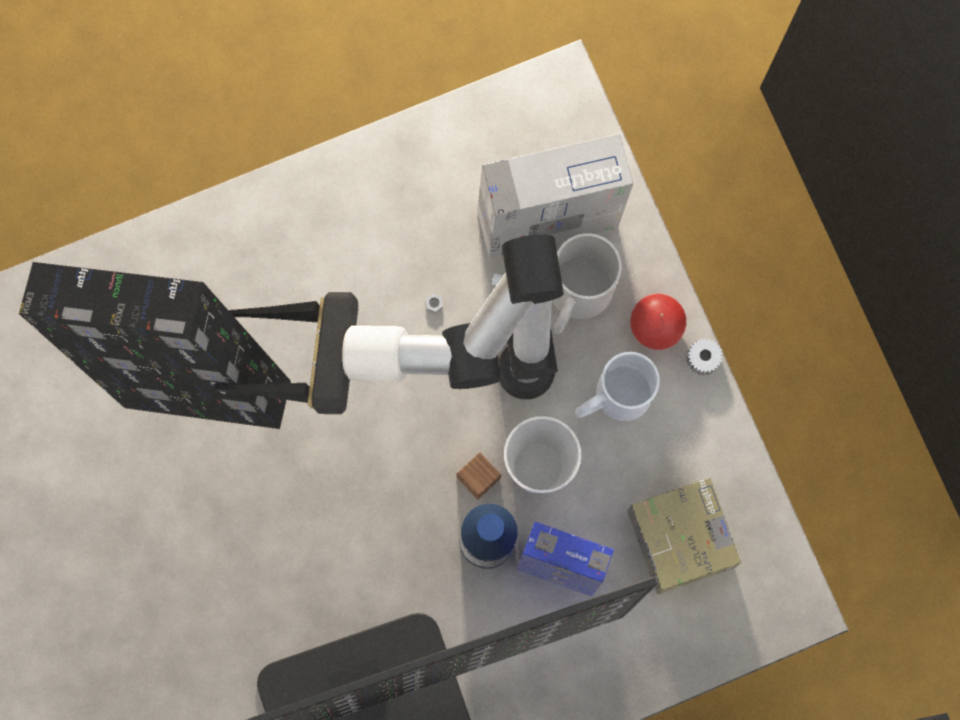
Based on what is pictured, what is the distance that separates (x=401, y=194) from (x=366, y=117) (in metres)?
0.711

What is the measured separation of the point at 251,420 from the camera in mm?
2533

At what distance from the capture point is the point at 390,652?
2.736m

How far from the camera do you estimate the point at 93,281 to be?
2313mm

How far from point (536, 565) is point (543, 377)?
239 mm

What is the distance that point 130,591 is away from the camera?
2751 millimetres

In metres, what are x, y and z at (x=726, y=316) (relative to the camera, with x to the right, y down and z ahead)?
(0.363, -0.064, 3.497)

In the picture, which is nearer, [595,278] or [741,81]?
[595,278]

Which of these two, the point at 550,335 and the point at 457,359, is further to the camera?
the point at 550,335

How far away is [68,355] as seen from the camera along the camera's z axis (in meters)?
2.429

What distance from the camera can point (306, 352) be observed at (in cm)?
281.1

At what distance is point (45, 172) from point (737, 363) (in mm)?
1058

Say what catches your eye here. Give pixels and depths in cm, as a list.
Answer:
- cube (478, 476): 275.1 cm
- gear (708, 350): 280.4 cm

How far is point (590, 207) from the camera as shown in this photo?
8.903 ft

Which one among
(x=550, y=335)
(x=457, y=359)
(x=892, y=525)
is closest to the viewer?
(x=457, y=359)

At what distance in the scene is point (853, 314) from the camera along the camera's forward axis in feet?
11.492

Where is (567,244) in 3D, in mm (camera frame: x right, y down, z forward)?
(101, -133, 2739)

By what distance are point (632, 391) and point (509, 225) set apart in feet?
0.862
